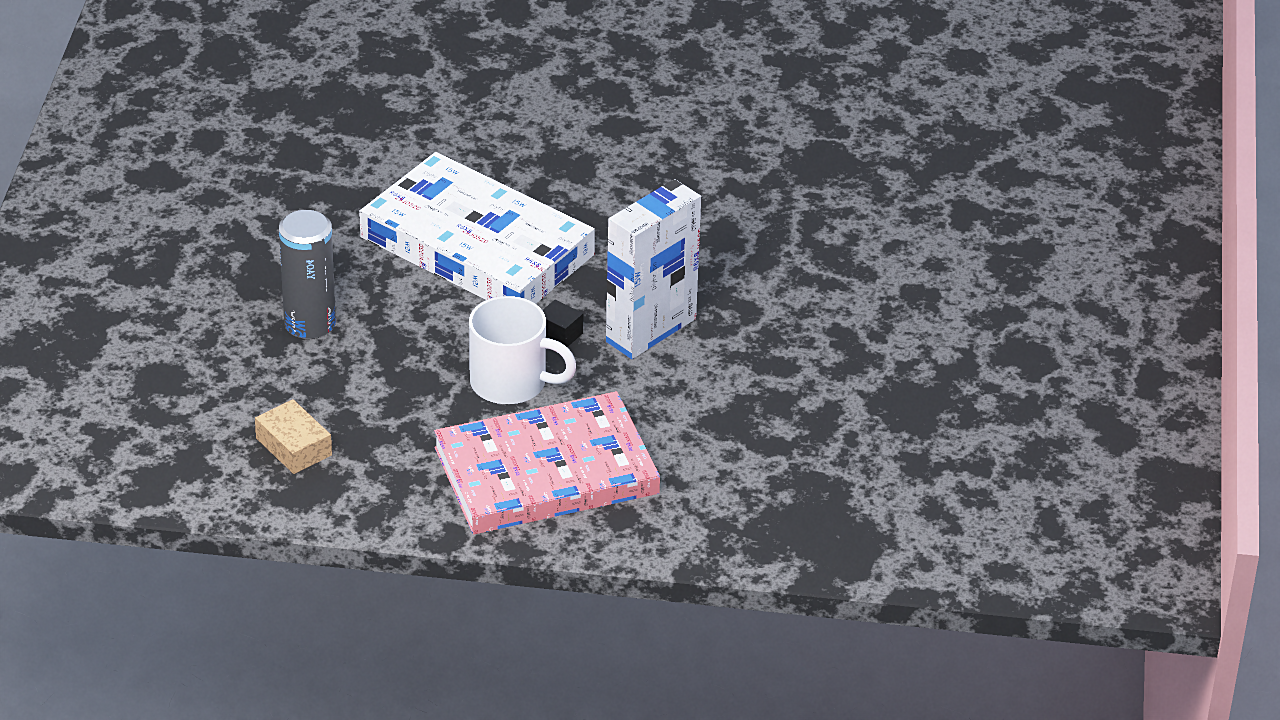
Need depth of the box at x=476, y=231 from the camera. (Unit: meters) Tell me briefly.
Somewhere near 3.80 metres.
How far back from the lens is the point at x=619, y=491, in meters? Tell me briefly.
It's 3.53 metres away.
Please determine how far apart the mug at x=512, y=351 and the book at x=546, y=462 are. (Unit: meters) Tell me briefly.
Looks like 0.13 metres.
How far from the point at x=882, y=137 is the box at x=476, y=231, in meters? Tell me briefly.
About 0.49 metres, straight-line.
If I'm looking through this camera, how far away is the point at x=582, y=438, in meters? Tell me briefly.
Approximately 3.58 metres.
